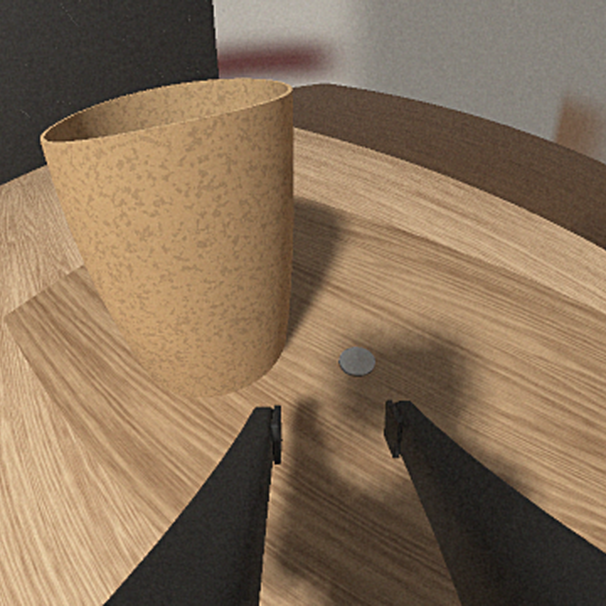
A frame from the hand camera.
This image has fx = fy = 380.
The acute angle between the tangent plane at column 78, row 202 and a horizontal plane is 88 degrees.
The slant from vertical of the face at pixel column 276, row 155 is 1 degree.
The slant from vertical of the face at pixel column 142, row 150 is 0 degrees.
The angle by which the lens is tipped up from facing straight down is 49 degrees.
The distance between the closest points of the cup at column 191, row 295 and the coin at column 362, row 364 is 1.1 inches.
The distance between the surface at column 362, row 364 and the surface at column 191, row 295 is 3.8 inches.
